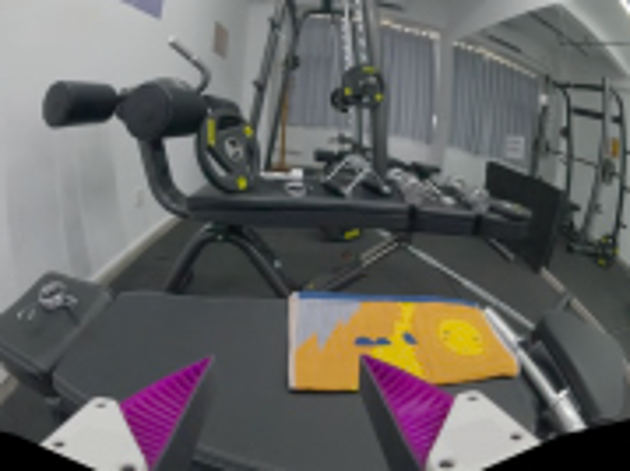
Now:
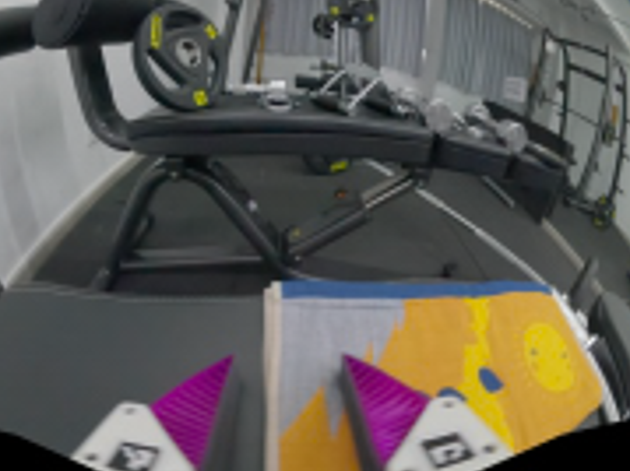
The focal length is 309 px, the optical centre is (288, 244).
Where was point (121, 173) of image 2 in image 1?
[161, 233]
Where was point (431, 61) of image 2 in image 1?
[441, 127]
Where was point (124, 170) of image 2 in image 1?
[164, 230]
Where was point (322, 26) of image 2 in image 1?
[339, 100]
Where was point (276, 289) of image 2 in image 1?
[295, 295]
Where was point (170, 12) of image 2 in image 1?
[220, 117]
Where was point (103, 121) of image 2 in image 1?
[167, 194]
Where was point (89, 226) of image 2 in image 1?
[135, 275]
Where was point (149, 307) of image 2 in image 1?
[225, 302]
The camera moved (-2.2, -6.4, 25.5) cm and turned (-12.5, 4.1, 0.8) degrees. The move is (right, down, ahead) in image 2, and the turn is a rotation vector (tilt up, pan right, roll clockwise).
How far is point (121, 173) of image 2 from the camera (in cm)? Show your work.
Same point in image 1: (161, 233)
Lens distortion: too large to triangulate
Estimated depth ≈ 163.5 cm
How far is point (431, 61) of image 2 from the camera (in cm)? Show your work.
Same point in image 1: (441, 127)
Lens distortion: too large to triangulate
Estimated depth ≈ 361.2 cm
